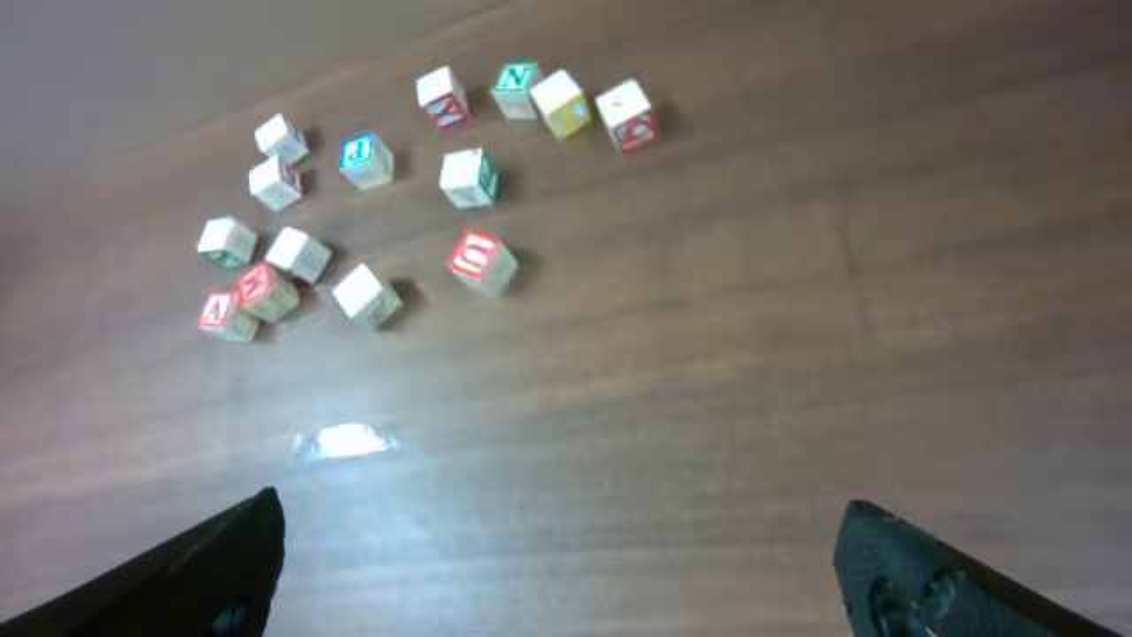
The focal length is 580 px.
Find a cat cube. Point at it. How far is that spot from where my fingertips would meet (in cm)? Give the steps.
Where the fingertips would meet: pixel (559, 528), depth ≈ 9.5 cm
Cat cube: pixel (225, 246), depth ≈ 47.4 cm
Ahead = object depth - fingertip depth = 47.4 - 9.5 = 37.9 cm
Right of the fingertips ≈ -27.8 cm
Down from the fingertips ≈ -9.3 cm
Straight-line distance = sqrt(ahead^2 + right^2 + down^2) = sqrt(37.9^2 + (-27.8)^2 + (-9.3)^2) = 47.9 cm
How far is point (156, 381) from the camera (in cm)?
47.7
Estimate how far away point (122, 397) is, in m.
0.484
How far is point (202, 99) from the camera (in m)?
0.587
